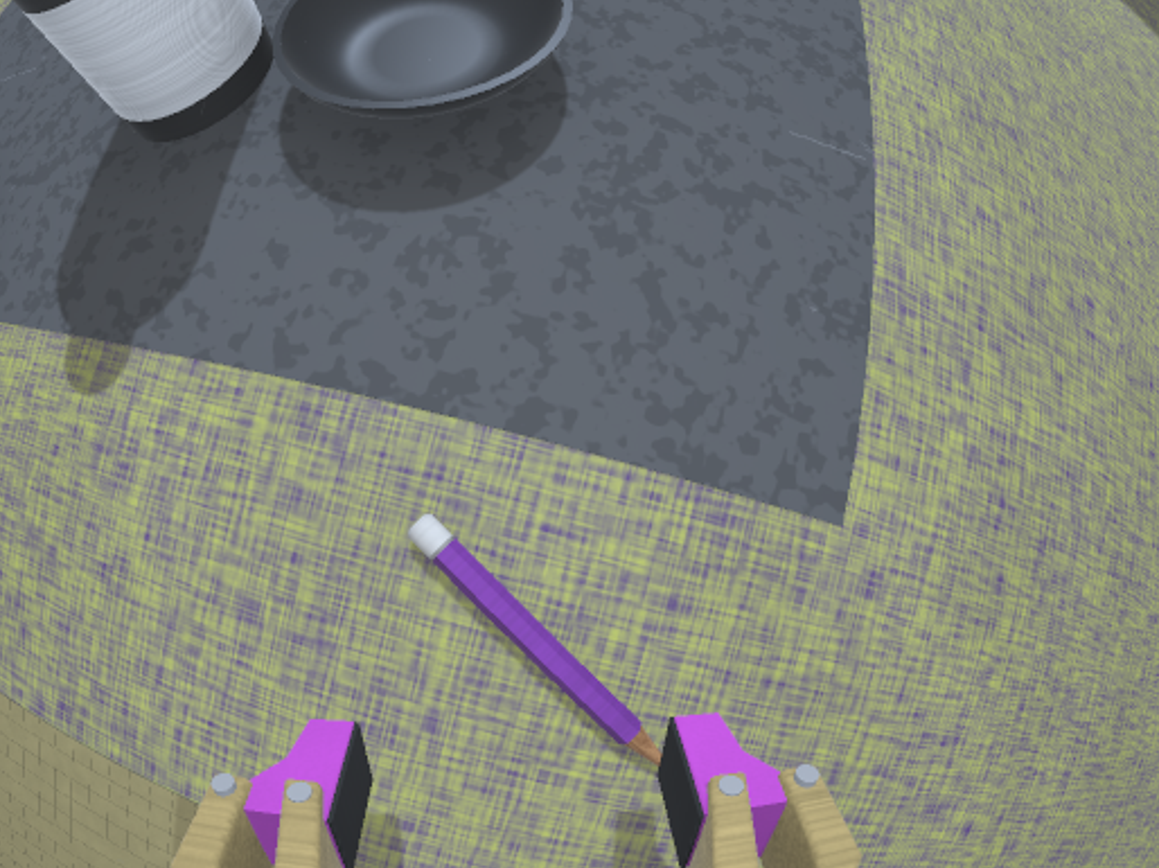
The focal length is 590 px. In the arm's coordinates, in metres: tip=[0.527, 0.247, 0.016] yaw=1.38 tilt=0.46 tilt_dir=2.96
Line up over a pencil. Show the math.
Pencil: pixel (531, 636)
Spot straight below the gripper: (515, 699)
Gap right in the image ≈ 0.004 m
Gap up in the image ≈ 0.019 m
Image right, in the arm's axes = (cos(yaw), sin(yaw)) = (cos(1.38), sin(1.38)) = (0.190, 0.982)
Image up, in the arm's axes = (-sin(yaw), cos(yaw)) = (-0.982, 0.190)
Move = gap right · image right + gap up · image up = 0.004 · (0.190, 0.982) + 0.019 · (-0.982, 0.190) = (-0.018, 0.008) m
Goal = tip + move = (0.527, 0.247) + (-0.018, 0.008) = (0.509, 0.255) m
Distance to move = √((-0.018)² + 0.008²) = 0.01970 m
Lined up before moving (within 0.02 m)? 0.01970 < 0.02, so yes
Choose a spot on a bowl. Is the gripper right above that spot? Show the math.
Bowl: pixel (418, 37)
Spot straight below the gripper: (515, 699)
Gap right in the image ≈ -0.030 m
Gap up in the image ≈ 0.221 m
Image right, in the arm's axes = (cos(yaw), sin(yaw)) = (cos(1.38), sin(1.38)) = (0.190, 0.982)
Image up, in the arm's axes = (-sin(yaw), cos(yaw)) = (-0.982, 0.190)
Move = gap right · image right + gap up · image up = -0.030 · (0.190, 0.982) + 0.221 · (-0.982, 0.190) = (-0.223, 0.013) m
Goal = tip + move = (0.527, 0.247) + (-0.223, 0.013) = (0.304, 0.260) m
Distance to move = √((-0.223)² + 0.013²) = 0.223 m
Lined up (within 0.02 m)? 0.223 ≥ 0.02, so no
